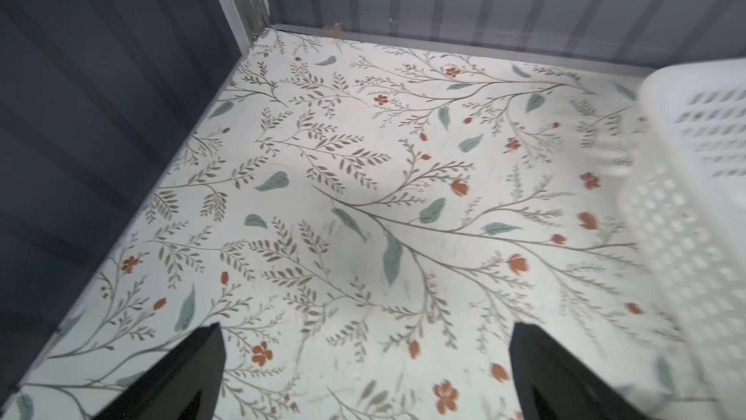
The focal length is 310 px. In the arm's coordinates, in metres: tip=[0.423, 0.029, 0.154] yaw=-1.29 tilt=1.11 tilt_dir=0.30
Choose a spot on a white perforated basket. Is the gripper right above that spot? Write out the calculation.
White perforated basket: at (712, 190)
Spot straight below the gripper: (373, 380)
Error right in the image ≈ 0.174 m
Error up in the image ≈ 0.065 m
Image right, in the arm's axes = (cos(yaw), sin(yaw)) = (cos(-1.29), sin(-1.29)) = (0.277, -0.961)
Image up, in the arm's axes = (-sin(yaw), cos(yaw)) = (0.961, 0.277)
Move = error right × image right + error up × image up = 0.174 × (0.277, -0.961) + 0.065 × (0.961, 0.277) = (0.111, -0.149) m
Goal = tip + move = (0.423, 0.029) + (0.111, -0.149) = (0.534, -0.120) m
Length of the move = √(0.111² + (-0.149)²) = 0.186 m
Lined up (within 0.02 m)? 0.186 ≥ 0.02, so no
